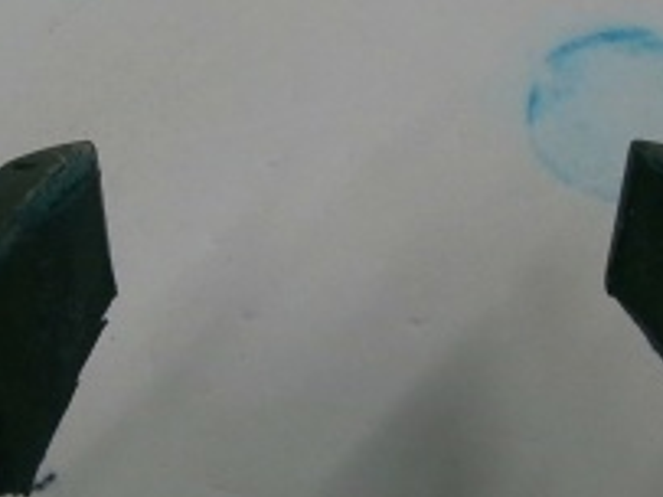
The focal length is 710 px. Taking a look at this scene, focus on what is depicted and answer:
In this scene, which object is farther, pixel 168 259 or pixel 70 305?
pixel 168 259

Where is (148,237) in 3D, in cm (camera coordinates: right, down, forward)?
(-4.4, -0.3, 17.1)

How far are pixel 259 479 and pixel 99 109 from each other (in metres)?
0.113

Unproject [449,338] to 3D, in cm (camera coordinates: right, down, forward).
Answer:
(2.4, 1.8, 14.3)

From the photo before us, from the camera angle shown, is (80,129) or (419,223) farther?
(80,129)

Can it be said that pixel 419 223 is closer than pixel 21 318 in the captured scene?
No

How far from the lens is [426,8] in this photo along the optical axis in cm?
18.8

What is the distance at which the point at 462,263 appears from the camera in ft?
0.494

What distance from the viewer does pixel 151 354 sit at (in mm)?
155

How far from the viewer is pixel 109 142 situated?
18.9 cm

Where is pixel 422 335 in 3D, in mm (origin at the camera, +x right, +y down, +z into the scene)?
(18, 18, 145)

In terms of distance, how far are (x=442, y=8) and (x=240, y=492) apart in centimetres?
13.0

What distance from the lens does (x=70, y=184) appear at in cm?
9.6

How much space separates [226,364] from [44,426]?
6.5cm

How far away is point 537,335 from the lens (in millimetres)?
140

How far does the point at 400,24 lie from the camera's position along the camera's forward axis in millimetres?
187

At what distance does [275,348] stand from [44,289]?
0.069 meters

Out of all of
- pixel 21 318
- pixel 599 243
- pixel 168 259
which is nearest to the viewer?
pixel 21 318

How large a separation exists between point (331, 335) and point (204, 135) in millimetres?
67

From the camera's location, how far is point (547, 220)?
0.151 meters

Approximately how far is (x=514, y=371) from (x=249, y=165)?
0.263 ft

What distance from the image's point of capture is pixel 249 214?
0.551ft

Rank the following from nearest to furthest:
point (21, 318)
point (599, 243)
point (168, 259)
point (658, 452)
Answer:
point (21, 318), point (658, 452), point (599, 243), point (168, 259)
